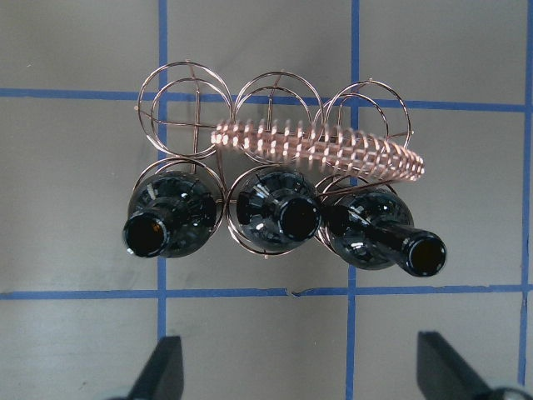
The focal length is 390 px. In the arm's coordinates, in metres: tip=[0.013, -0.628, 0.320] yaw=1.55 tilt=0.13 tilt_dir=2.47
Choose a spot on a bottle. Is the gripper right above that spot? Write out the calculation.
Bottle: at (171, 221)
Spot straight below the gripper: (259, 251)
Gap right in the image: about -0.062 m
Gap up in the image: about 0.049 m
Image right, in the arm's axes = (cos(yaw), sin(yaw)) = (cos(1.55), sin(1.55)) = (0.021, 1.000)
Image up, in the arm's axes = (-sin(yaw), cos(yaw)) = (-1.000, 0.021)
Move = gap right * image right + gap up * image up = -0.062 * (0.021, 1.000) + 0.049 * (-1.000, 0.021) = (-0.050, -0.061) m
Target = tip + move = (0.013, -0.628) + (-0.050, -0.061) = (-0.037, -0.689) m
Distance to move = sqrt((-0.050)^2 + (-0.061)^2) = 0.079 m
Lined up (within 0.02 m)? 0.079 >= 0.02, so no
